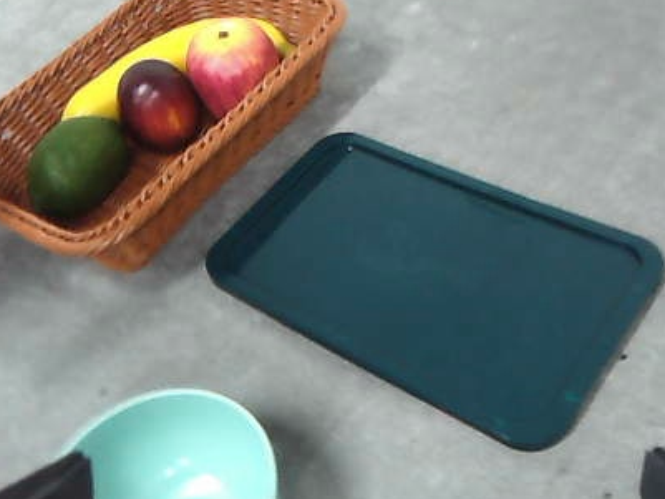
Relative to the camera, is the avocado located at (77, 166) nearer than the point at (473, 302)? no
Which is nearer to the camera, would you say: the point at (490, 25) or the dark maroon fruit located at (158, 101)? dark maroon fruit located at (158, 101)
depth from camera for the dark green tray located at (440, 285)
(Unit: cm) 46.7
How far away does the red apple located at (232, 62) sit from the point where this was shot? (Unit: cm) 53.7
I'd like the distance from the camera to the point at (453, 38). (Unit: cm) 64.3
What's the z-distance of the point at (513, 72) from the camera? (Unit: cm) 60.0
